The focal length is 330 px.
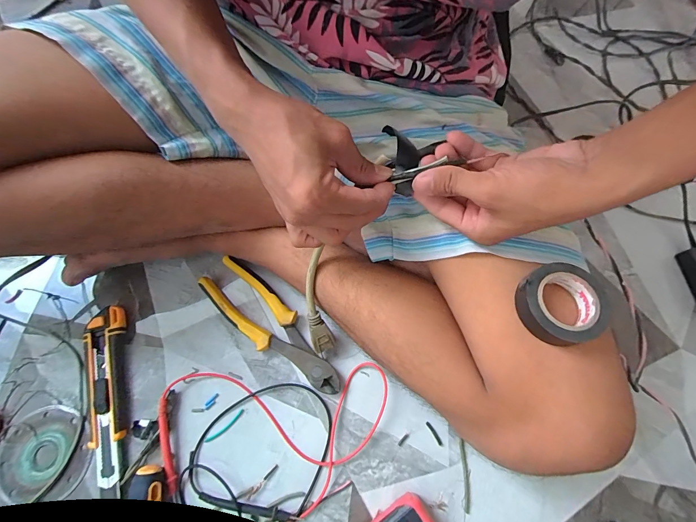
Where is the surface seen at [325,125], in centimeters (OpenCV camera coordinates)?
(-1.6, -9.5, 23.0)

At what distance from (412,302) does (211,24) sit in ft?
0.859

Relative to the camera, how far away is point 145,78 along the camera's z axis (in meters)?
0.295

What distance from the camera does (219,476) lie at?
0.333 meters

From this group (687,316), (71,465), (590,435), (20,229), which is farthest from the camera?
(687,316)

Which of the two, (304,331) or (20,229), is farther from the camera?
(304,331)

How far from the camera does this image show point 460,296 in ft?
0.926

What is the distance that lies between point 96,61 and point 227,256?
210 millimetres

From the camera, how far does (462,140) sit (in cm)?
26.0

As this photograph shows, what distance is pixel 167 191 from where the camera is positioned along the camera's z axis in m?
0.298

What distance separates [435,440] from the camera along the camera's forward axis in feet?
1.141

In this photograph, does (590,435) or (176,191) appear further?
(176,191)

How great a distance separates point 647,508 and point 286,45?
1.892 ft

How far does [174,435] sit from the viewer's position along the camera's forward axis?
0.344m

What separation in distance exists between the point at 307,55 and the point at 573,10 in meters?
0.627

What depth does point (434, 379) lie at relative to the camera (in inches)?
10.79

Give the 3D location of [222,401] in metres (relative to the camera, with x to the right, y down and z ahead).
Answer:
(-0.136, 0.152, 0.357)

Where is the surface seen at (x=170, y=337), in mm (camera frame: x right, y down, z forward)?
(-203, 88, 377)

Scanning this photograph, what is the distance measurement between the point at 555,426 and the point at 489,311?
0.300 ft

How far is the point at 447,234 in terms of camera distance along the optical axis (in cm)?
28.9

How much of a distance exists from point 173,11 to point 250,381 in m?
0.333

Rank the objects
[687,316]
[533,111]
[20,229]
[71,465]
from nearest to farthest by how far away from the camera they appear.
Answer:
1. [20,229]
2. [71,465]
3. [687,316]
4. [533,111]
